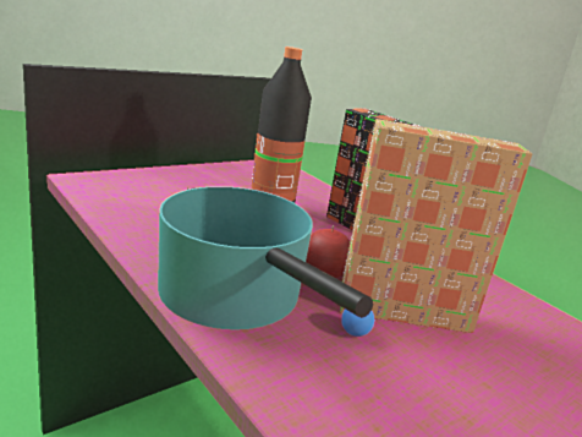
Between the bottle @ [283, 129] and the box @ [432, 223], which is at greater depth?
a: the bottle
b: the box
a
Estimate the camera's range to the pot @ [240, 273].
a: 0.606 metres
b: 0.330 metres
a
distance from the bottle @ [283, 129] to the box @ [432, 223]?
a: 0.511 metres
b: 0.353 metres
b
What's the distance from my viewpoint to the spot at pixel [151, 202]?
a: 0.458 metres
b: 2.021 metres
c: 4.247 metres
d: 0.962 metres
d
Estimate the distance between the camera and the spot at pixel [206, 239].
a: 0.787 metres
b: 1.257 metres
a
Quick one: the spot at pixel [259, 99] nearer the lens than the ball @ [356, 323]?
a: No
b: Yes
a
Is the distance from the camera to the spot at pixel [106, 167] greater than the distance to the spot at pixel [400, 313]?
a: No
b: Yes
b
